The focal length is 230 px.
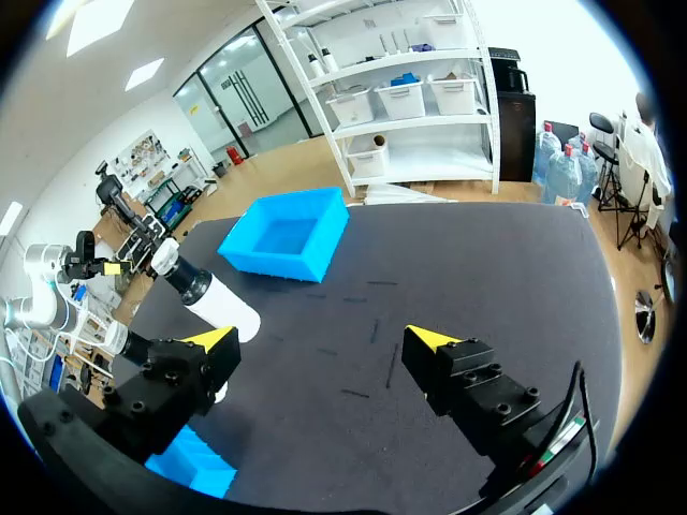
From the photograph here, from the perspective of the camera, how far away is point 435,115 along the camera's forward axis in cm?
105.1

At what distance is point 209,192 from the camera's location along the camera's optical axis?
3641 mm

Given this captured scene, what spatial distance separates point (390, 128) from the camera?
1.211 m

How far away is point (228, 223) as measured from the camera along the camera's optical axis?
0.676 meters

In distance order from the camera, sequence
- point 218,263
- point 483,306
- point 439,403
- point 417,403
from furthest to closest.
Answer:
point 218,263 > point 483,306 > point 417,403 > point 439,403

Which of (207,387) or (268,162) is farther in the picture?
(268,162)

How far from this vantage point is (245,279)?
451 millimetres

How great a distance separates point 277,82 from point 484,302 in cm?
387.9

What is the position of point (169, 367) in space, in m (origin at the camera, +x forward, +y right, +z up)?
(0.056, -0.056, -0.040)

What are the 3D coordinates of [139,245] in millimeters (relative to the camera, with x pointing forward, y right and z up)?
(2456, -2832, 92)

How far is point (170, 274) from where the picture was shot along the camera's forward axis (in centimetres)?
23.2

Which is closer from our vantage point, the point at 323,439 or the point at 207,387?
the point at 207,387

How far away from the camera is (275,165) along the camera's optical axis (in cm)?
318.6

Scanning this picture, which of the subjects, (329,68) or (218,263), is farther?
(329,68)

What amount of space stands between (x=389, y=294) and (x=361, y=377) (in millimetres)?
121

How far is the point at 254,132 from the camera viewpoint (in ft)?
11.958

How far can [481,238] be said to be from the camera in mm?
302

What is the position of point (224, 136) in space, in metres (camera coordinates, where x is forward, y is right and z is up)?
(3.805, -2.148, 2.318)

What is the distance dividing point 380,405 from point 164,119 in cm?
535.4

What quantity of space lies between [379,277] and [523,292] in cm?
21.8

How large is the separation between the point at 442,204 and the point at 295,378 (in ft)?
1.244

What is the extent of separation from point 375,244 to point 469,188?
54.89 inches

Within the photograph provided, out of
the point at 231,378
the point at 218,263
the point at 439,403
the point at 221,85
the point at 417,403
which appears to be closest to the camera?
the point at 439,403
